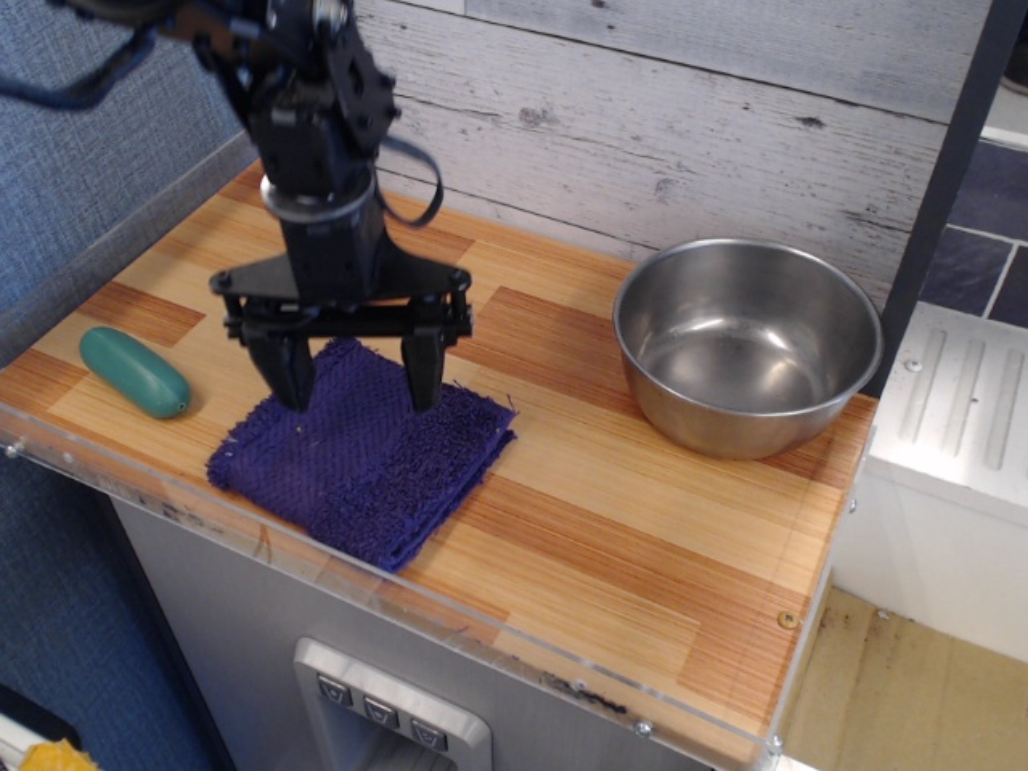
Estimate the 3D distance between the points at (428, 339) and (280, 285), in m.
0.06
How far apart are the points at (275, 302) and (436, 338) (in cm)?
6.9
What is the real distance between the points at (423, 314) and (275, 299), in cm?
6.2
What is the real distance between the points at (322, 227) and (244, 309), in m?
0.07
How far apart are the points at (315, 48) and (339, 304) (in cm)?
10.6
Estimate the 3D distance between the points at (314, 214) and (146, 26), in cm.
8.5
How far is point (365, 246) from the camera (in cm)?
36.8
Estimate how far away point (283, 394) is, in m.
0.42
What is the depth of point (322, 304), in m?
0.38
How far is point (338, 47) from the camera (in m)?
0.30
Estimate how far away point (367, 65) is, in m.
0.33
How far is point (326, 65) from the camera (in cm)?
30.9
